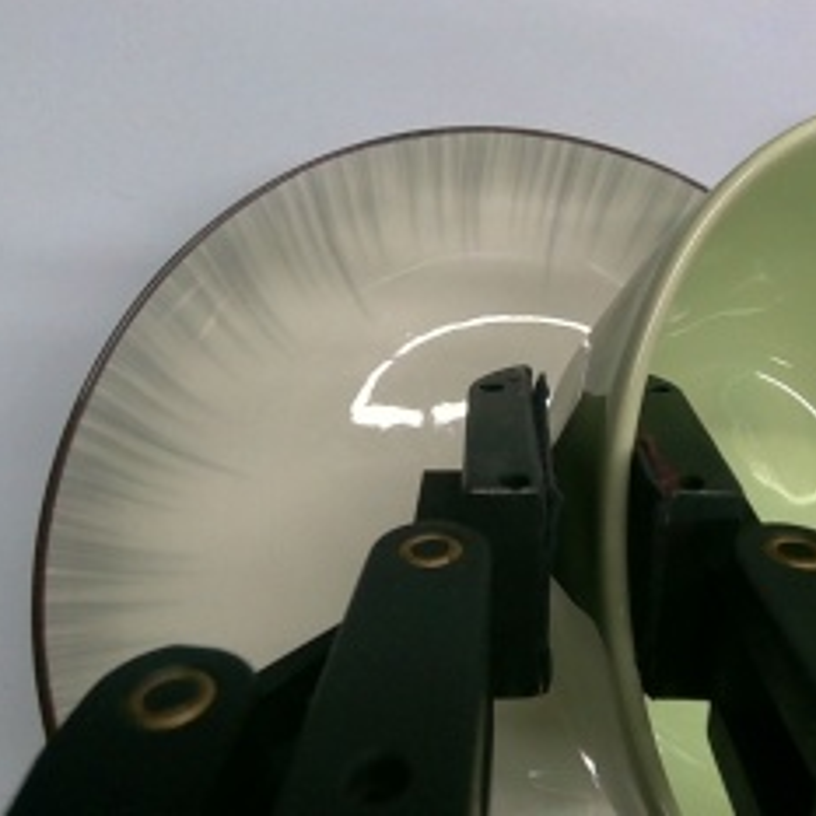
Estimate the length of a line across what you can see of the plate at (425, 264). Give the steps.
Actual size ~ 14.0 cm
Edges: (39, 678), (534, 134)
Size in the image = sqrt((534 - 39)**2 + (678 - 134)**2) = 736 px
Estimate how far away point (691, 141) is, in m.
0.22
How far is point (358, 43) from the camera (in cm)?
20.2
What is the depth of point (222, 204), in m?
0.18
